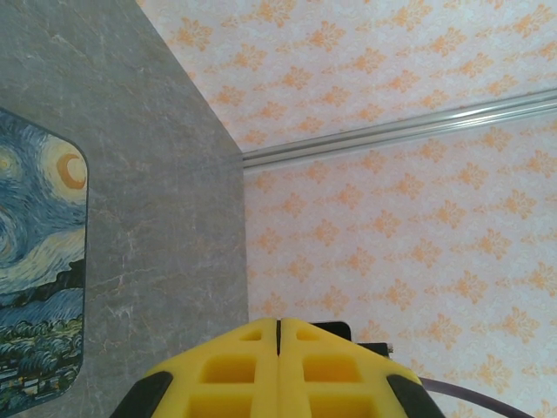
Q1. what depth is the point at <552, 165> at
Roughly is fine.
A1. 645 millimeters.

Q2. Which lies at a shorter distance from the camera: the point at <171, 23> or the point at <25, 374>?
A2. The point at <25, 374>.

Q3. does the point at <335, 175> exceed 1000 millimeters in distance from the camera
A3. No

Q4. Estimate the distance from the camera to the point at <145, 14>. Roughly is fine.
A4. Somewhere near 448 millimeters.

